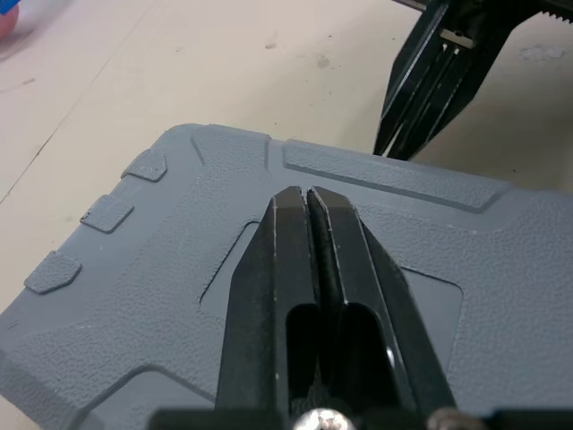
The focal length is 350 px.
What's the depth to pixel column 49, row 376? 8.5 cm
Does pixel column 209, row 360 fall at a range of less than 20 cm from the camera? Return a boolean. True
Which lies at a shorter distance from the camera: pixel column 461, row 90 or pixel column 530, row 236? Pixel column 530, row 236
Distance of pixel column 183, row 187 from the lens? 12.6 cm
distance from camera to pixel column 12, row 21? 35.3 cm
